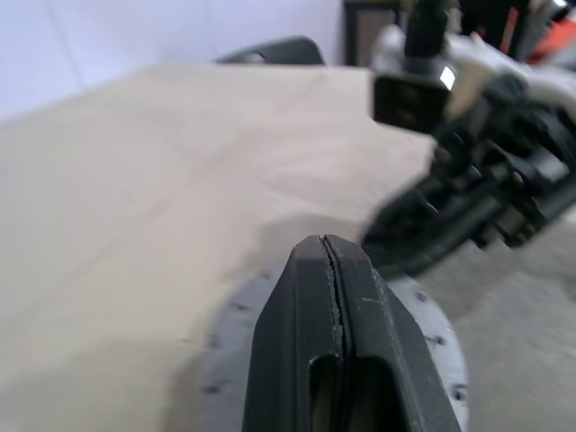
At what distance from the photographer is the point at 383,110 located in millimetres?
173

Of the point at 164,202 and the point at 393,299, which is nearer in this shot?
the point at 393,299

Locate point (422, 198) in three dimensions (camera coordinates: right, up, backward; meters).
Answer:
(0.048, 0.007, -0.126)

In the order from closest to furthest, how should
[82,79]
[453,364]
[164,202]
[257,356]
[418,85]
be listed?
1. [257,356]
2. [453,364]
3. [418,85]
4. [164,202]
5. [82,79]

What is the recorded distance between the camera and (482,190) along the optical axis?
0.122 metres

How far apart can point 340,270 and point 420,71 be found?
11.9 centimetres

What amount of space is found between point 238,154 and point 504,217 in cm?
24.6

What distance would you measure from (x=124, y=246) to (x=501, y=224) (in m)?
0.212

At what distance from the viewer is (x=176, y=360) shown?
15.6cm

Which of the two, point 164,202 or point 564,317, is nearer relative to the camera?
point 564,317

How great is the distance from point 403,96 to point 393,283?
91 millimetres

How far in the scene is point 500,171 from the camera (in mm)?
122

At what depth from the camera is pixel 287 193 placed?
26.6cm

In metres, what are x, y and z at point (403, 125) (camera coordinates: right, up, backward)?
(0.058, 0.046, -0.174)

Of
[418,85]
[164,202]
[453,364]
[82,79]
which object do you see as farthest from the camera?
[82,79]

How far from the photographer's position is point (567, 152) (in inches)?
4.72

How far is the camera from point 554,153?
4.77 inches

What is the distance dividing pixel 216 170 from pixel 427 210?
216 mm

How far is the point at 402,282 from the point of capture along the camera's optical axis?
0.382 feet

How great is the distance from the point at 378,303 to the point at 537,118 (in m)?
0.108

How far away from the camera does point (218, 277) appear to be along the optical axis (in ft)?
0.657

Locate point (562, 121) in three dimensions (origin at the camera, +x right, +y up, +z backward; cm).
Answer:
(9.9, 3.5, -12.6)

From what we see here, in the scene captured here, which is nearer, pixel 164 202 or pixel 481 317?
pixel 481 317
